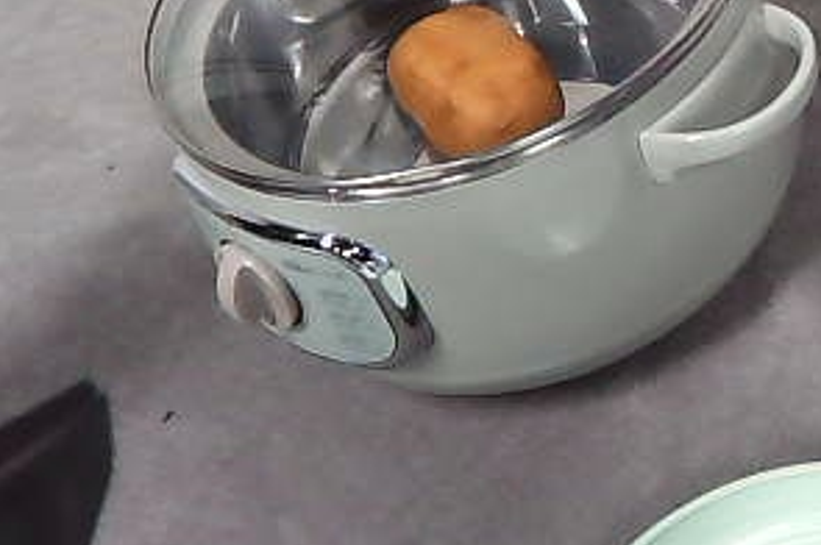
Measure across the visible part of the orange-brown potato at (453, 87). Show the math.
True size ≈ 6.0 cm
Endpoints: (407, 111), (534, 47)
Apparent size = √((534 − 407)² + (111 − 47)²) = 142 px
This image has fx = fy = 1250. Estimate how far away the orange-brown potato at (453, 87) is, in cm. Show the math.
Depth = focal length × true size ÷ apparent size = 1250 × 6.0 ÷ 142 = 52.8 cm
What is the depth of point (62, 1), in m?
0.80
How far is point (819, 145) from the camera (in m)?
0.55
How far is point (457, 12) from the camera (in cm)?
52.3
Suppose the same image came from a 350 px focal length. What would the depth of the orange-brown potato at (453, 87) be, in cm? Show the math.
Depth = focal length × true size ÷ apparent size = 350 × 6.0 ÷ 142 = 14.8 cm
